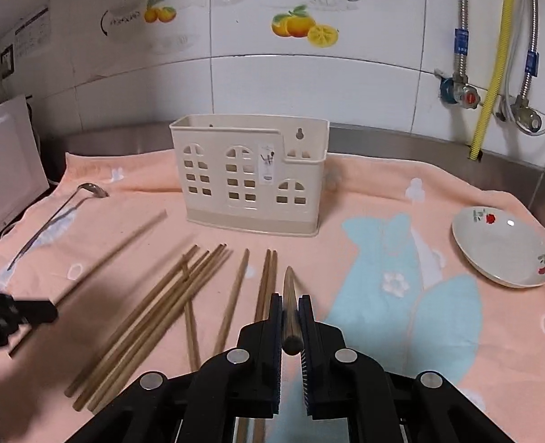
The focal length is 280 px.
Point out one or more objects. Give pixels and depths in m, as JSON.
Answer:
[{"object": "white plate", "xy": [500, 251], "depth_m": 0.314}, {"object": "peach towel", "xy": [491, 333], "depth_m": 0.217}, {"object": "cream holder", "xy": [249, 179], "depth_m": 0.332}]

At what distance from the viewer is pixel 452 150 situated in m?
0.377

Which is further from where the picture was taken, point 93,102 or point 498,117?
point 93,102

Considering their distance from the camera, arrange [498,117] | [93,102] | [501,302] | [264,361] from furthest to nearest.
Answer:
[93,102]
[498,117]
[501,302]
[264,361]

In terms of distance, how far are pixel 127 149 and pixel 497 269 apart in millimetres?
650

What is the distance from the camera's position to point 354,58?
35.5 cm

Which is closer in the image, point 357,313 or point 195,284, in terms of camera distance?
point 357,313

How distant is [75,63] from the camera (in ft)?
1.327

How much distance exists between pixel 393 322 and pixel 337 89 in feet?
1.107

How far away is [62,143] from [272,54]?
50.7cm

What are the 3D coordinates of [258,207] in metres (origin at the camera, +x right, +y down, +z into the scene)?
(-0.018, -0.018, 0.354)

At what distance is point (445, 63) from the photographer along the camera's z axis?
12.56 inches

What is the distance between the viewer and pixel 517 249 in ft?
0.999

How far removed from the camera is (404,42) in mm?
321

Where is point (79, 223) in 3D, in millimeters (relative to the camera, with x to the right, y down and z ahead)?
(-328, 0, 390)

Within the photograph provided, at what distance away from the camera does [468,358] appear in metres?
0.200

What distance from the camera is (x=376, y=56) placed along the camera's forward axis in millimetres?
345

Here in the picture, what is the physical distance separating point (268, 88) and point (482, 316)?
0.435m
